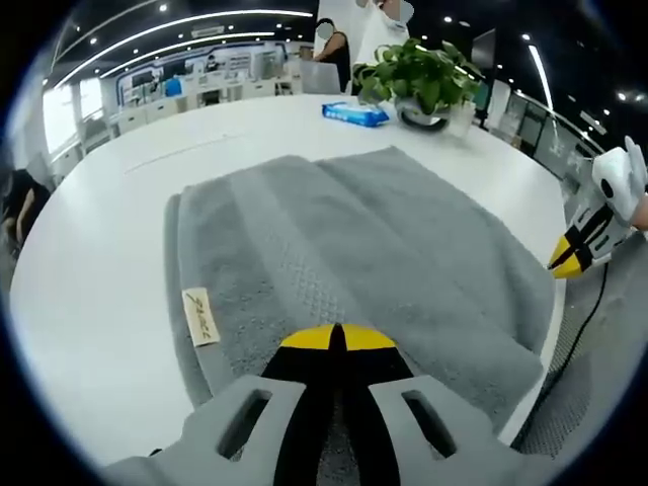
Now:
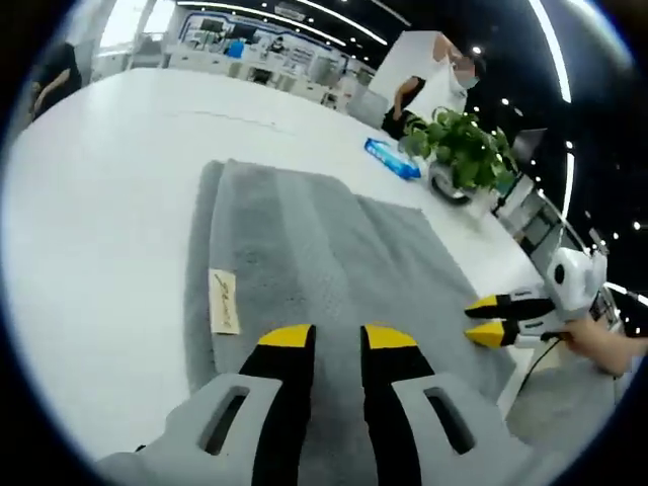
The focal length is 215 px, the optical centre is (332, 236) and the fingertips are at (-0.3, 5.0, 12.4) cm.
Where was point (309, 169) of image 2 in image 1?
[264, 159]
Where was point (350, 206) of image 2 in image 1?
[312, 174]
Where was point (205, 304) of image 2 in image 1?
[184, 323]
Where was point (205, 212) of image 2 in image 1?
[170, 243]
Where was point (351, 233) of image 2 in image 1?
[318, 201]
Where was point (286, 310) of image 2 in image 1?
[256, 304]
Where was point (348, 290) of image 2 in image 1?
[323, 259]
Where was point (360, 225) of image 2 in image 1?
[327, 189]
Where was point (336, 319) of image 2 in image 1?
[314, 297]
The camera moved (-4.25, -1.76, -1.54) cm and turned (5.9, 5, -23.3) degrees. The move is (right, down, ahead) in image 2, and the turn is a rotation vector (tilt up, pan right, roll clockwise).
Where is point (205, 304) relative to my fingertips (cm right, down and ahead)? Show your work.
In image 1: (184, 323)
Lens distortion: too large to triangulate
Estimated depth ≈ 10.7 cm
Right of the camera ≈ -7.5 cm
Down from the camera ≈ 4.1 cm
From the fingertips = (right, down, depth) − fingertips = (-7.5, 4.1, 10.7) − (-0.3, 5.0, 12.4) = (-7.2, -0.9, -1.7) cm
Between the fingers? no
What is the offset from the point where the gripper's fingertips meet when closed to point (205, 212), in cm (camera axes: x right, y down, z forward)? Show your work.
In image 1: (170, 243)
Lens distortion: too large to triangulate
Estimated depth ≈ 15.3 cm
Right of the camera ≈ -10.4 cm
Down from the camera ≈ -2.0 cm
From the fingertips = (right, down, depth) − fingertips = (-10.4, -2.0, 15.3) − (-0.3, 5.0, 12.4) = (-10.1, -7.0, 2.9) cm
Between the fingers? no
